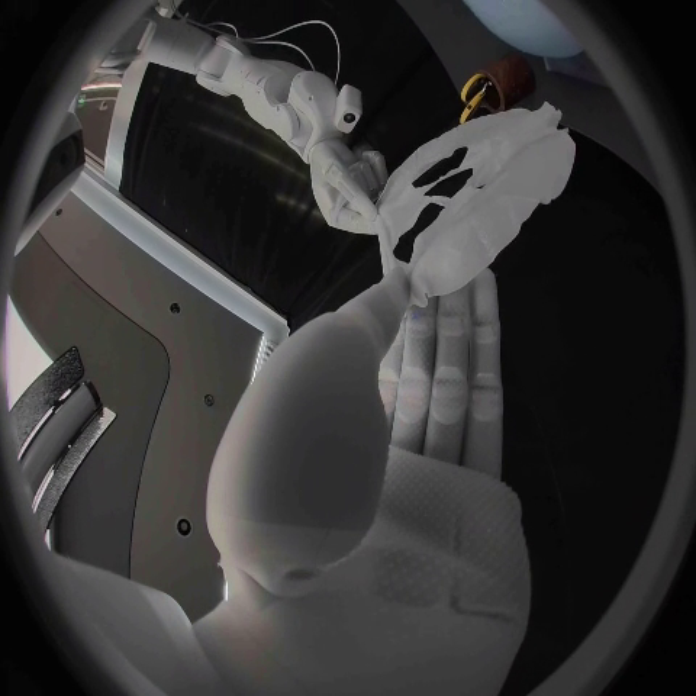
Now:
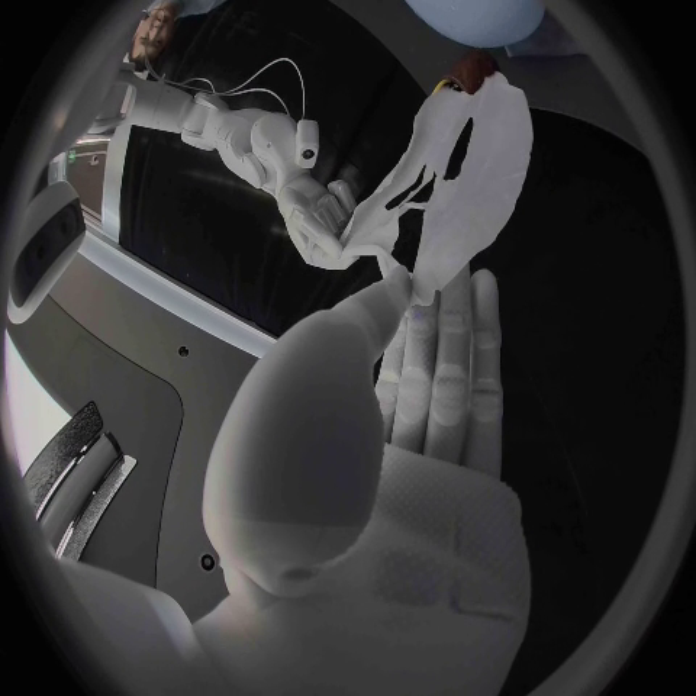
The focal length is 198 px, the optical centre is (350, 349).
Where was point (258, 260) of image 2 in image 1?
[260, 224]
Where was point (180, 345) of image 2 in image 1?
[172, 302]
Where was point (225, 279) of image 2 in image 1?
[224, 239]
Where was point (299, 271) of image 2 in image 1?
[302, 241]
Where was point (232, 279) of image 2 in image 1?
[232, 240]
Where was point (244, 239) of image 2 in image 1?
[248, 201]
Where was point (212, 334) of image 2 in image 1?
[206, 294]
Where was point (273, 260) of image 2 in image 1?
[275, 227]
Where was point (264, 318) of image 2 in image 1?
[260, 285]
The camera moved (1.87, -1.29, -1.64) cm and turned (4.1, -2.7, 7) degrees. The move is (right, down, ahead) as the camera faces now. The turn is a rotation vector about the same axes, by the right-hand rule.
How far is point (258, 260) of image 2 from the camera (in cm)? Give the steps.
In image 1: (260, 224)
Lens distortion: too large to triangulate
Depth by eye ≈ 119.6 cm
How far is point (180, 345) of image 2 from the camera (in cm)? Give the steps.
In image 1: (172, 302)
Lens distortion: too large to triangulate
Depth by eye ≈ 106.0 cm
